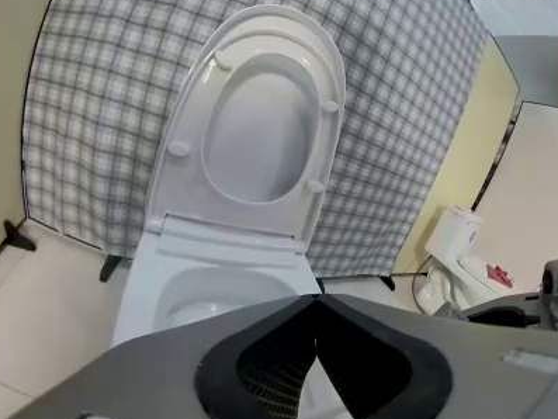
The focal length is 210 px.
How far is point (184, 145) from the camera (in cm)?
35.9
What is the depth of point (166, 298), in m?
0.293
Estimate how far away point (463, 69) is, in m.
0.909
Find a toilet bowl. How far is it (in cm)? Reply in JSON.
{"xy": [190, 298], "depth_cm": 36.9}
